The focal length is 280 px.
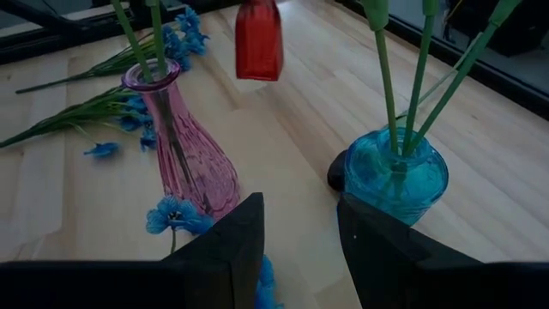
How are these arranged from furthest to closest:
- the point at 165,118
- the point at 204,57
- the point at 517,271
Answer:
1. the point at 204,57
2. the point at 165,118
3. the point at 517,271

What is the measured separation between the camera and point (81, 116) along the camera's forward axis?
0.349 meters

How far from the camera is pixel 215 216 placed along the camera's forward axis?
24.9cm

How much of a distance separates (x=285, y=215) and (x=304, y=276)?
0.191 ft

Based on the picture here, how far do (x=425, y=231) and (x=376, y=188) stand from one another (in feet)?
0.310

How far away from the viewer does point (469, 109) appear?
0.340 meters

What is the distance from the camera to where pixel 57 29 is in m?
0.491

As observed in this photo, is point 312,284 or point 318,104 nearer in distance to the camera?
point 312,284

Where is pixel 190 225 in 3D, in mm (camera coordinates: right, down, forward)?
(-65, 52, 206)

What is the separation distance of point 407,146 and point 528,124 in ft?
0.812

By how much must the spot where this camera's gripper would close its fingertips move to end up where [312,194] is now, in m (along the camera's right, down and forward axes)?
(0.024, 0.019, 0.165)

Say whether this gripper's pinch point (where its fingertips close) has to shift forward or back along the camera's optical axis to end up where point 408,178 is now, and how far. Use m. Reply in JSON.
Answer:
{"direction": "forward", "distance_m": 0.075}

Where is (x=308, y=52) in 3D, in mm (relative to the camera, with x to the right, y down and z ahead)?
(50, -167, 449)

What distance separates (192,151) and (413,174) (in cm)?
15.8

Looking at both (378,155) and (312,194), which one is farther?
(312,194)

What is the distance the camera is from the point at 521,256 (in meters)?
0.224

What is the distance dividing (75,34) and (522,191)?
27.52 inches

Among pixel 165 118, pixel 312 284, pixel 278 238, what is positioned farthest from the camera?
pixel 278 238

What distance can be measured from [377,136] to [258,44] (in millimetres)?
174

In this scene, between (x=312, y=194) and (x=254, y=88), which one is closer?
(x=312, y=194)

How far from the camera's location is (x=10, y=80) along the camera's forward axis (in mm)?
449

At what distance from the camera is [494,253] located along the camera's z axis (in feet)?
0.743

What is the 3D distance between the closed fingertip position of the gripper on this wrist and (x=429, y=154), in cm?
11.8

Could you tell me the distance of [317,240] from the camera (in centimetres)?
24.3

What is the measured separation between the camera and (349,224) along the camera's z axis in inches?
3.56

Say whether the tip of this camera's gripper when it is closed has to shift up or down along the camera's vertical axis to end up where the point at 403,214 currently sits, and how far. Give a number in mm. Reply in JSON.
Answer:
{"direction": "down", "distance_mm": 22}

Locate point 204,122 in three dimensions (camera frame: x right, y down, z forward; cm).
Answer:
(-9.2, -4.2, 35.3)
